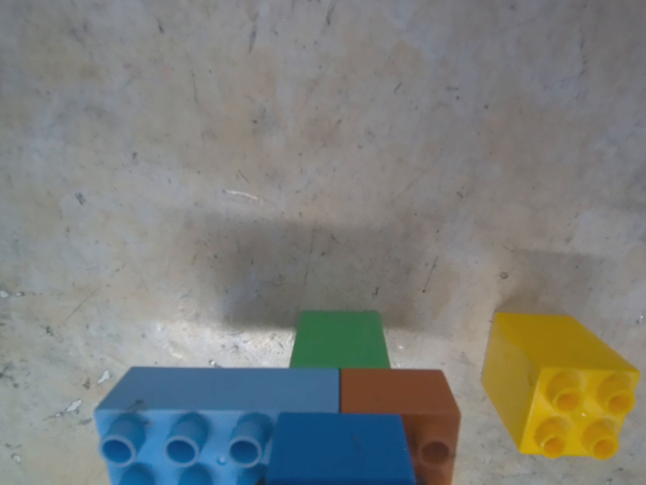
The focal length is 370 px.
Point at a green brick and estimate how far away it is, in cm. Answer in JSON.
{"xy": [341, 338], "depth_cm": 13.4}
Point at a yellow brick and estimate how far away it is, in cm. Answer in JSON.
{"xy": [562, 385], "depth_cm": 11.4}
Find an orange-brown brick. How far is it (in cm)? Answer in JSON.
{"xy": [398, 395], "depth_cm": 10.7}
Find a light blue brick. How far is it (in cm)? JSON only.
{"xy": [186, 437], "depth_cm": 9.3}
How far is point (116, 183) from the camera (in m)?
0.13
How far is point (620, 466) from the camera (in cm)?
17.4
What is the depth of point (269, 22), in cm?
11.7
